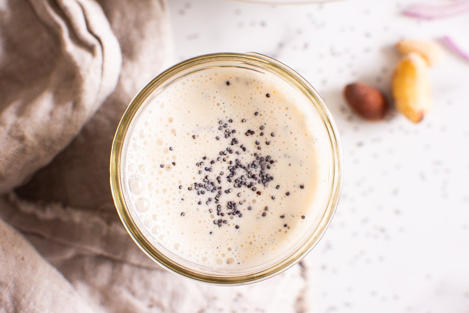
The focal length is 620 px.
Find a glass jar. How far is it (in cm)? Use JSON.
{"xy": [179, 261], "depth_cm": 19.2}
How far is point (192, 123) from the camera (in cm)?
18.9
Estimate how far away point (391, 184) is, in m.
0.24
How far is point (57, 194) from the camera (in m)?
0.22
